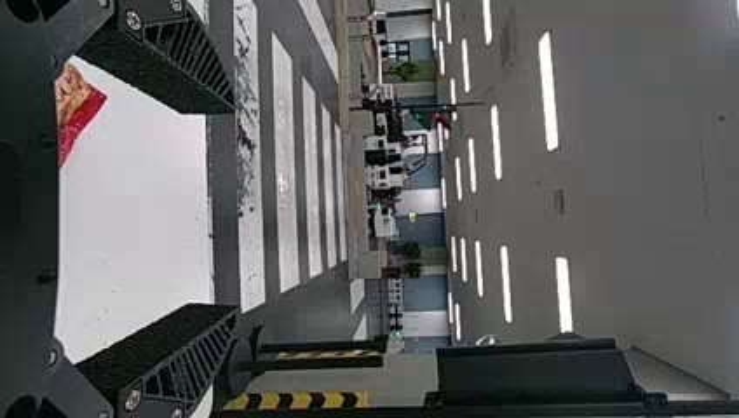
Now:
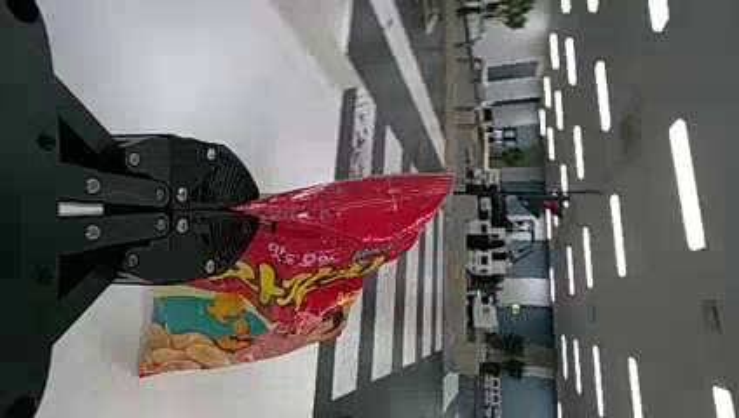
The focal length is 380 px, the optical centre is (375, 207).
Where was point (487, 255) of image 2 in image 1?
[384, 169]
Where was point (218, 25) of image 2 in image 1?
out of view
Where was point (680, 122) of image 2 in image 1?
[546, 34]
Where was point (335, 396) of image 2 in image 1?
[245, 309]
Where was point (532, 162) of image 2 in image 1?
[425, 77]
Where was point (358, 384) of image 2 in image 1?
[267, 296]
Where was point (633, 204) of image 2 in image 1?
[509, 114]
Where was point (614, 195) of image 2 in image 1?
[494, 106]
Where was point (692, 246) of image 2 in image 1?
[549, 147]
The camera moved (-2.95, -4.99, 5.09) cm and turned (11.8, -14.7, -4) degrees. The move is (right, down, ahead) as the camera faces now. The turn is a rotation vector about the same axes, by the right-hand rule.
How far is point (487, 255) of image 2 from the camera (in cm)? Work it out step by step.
In image 1: (384, 169)
Lens distortion: small
Without the rotation = (384, 169) rotated by (-11.8, 14.7, 4) degrees = (485, 252)
Disparity in y = 252 - 255 = -3 px, too small to triangulate
Estimated depth: about 899.6 cm
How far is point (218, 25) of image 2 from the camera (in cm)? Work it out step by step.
In image 1: out of view, so can't triangulate
Estimated depth: about 41.6 cm
